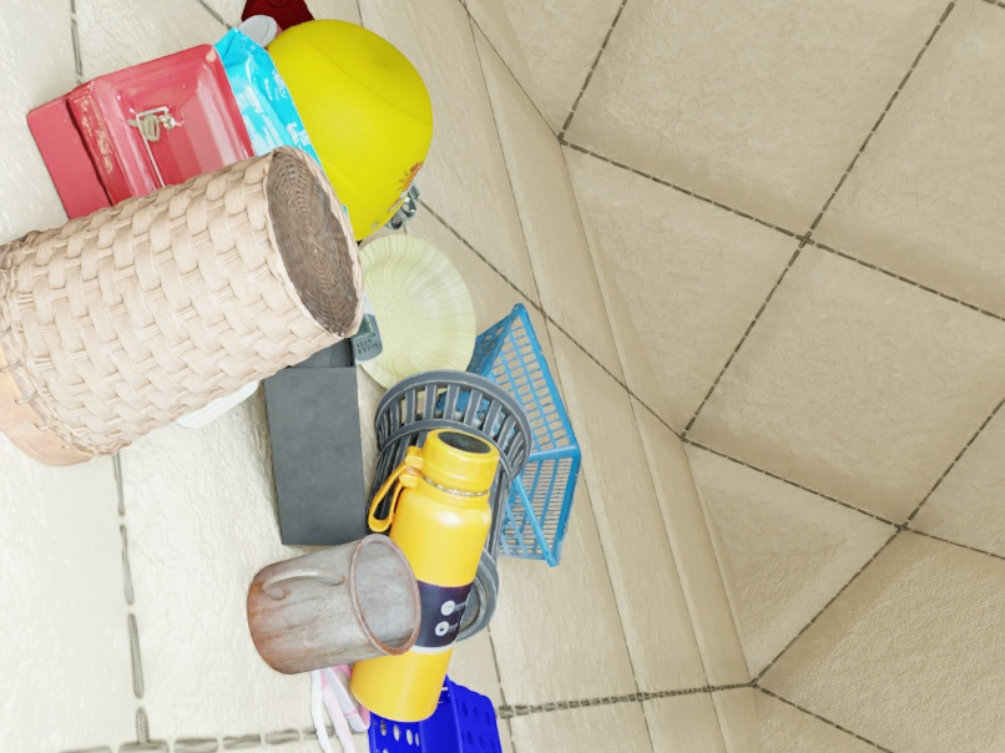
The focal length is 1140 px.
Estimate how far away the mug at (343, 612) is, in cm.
86.6
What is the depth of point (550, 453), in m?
1.49
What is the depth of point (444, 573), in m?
0.89
